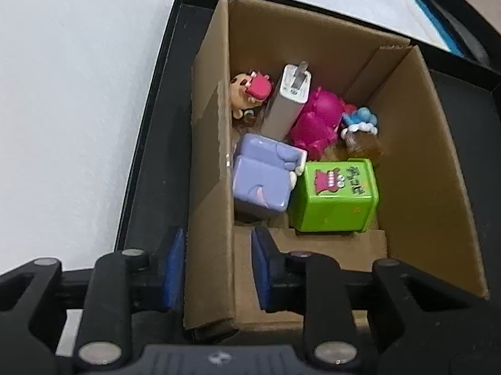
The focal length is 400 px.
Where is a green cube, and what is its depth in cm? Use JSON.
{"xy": [334, 198], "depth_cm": 24.6}
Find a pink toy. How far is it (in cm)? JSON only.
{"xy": [313, 132], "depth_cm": 28.1}
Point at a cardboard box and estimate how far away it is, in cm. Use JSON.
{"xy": [425, 227], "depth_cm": 24.1}
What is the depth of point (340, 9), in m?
0.447
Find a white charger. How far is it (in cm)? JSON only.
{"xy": [290, 98], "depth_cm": 27.8}
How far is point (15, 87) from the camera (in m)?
0.295
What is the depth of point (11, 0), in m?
0.342
